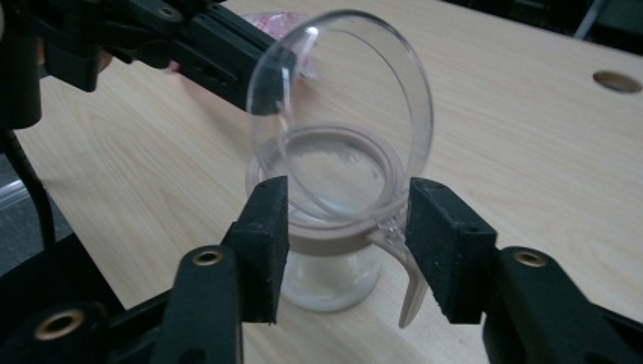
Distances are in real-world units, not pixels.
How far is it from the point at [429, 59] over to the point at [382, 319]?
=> 337 millimetres.
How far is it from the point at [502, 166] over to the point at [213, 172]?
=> 261 millimetres.
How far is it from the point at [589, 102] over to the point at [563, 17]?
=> 1750 millimetres.
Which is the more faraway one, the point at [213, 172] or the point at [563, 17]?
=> The point at [563, 17].
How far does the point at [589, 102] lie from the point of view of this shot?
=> 359 millimetres.
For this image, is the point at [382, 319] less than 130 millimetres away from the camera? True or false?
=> False.
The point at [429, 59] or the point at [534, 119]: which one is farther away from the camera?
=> The point at [429, 59].
